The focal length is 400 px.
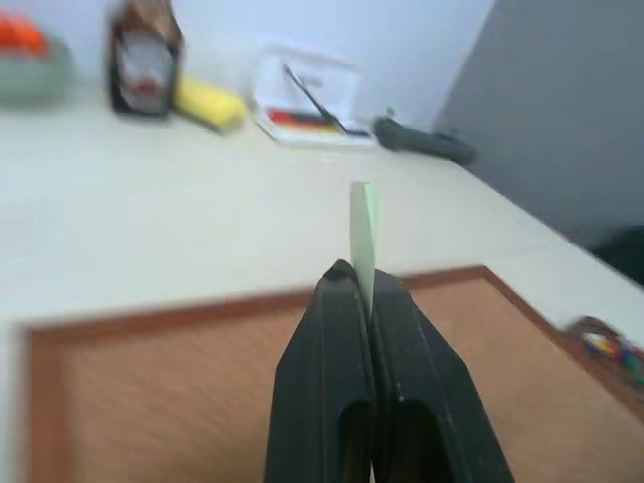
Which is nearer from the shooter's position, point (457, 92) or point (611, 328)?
point (611, 328)

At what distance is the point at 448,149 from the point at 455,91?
0.561 feet

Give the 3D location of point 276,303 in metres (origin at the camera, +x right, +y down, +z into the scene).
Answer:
(-0.031, 0.039, 0.264)

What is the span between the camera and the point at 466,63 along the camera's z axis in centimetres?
83.6

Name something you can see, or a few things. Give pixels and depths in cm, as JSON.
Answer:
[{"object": "pushpins", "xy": [608, 346], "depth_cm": 36.9}]

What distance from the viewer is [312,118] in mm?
642

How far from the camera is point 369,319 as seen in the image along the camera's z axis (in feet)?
0.24

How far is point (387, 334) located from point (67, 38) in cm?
54.4

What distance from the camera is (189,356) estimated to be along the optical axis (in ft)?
0.69

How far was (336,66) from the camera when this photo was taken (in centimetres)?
66.4

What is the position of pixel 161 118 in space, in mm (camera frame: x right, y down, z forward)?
(-190, -150, 464)

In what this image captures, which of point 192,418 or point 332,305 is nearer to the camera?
point 332,305

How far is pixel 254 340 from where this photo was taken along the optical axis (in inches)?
9.21

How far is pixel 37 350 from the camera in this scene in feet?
0.60

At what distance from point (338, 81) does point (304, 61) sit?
81mm

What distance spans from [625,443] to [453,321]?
0.446 feet

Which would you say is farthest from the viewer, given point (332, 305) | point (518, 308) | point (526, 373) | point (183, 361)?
point (518, 308)

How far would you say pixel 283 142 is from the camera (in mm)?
544
